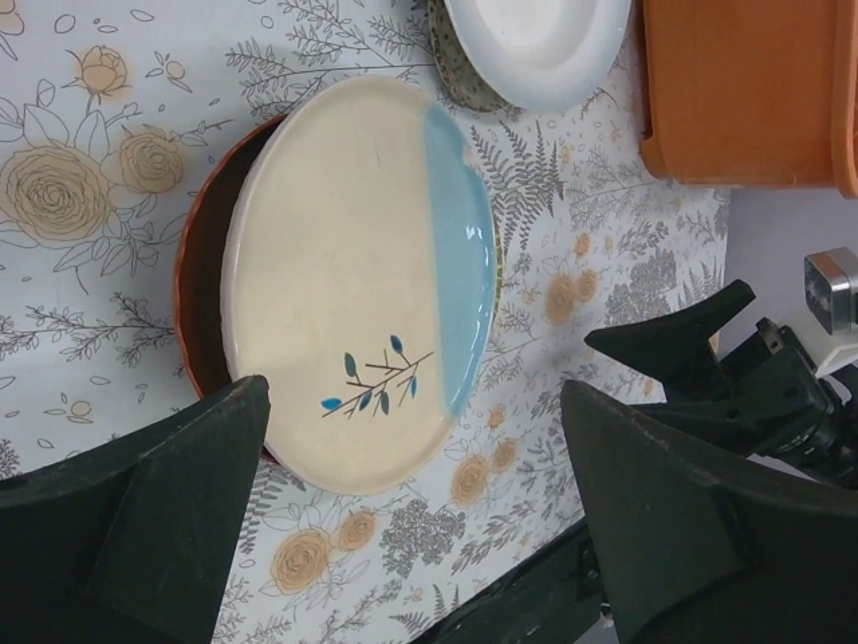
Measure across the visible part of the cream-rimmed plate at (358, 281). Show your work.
Real size ≈ 19.3 cm
Edge pixels: (318, 485), (399, 80)
Apparent size = √((399 − 318)² + (485 − 80)²) = 413 px
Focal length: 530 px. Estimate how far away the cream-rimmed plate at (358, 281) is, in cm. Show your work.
Depth = focal length × real size / apparent size = 530 × 19.3 / 413 = 24.8 cm
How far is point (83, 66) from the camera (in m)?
0.215
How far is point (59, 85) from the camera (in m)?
0.211
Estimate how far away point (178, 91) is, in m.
0.239
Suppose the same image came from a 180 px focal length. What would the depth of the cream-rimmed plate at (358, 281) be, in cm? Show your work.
Depth = focal length × real size / apparent size = 180 × 19.3 / 413 = 8.4 cm
